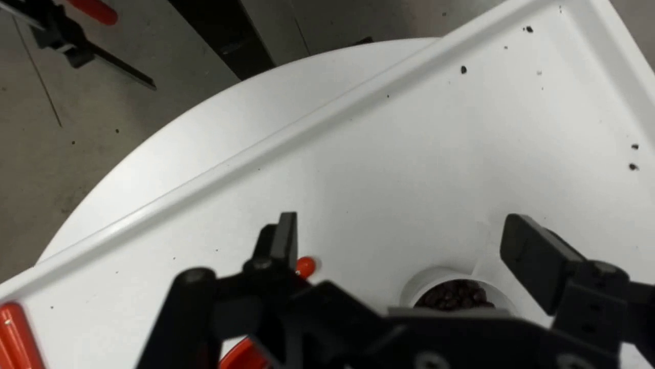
Looking at point (131, 37) and the jug at (412, 292), what sits nearer the lens is the jug at (412, 292).
Between the red bowl at (245, 354) and the jug at (412, 292), the distance is 0.15m.
The depth of the red bowl at (245, 354) is 0.32m.
In camera coordinates, point (465, 74) has a depth of 0.34m.
The straight-line distance between point (139, 278) and point (533, 316) is 0.36m.
The distance from the camera to point (282, 168) comes out to 0.35m.
The camera sees point (242, 84) at a depth of 0.36m.
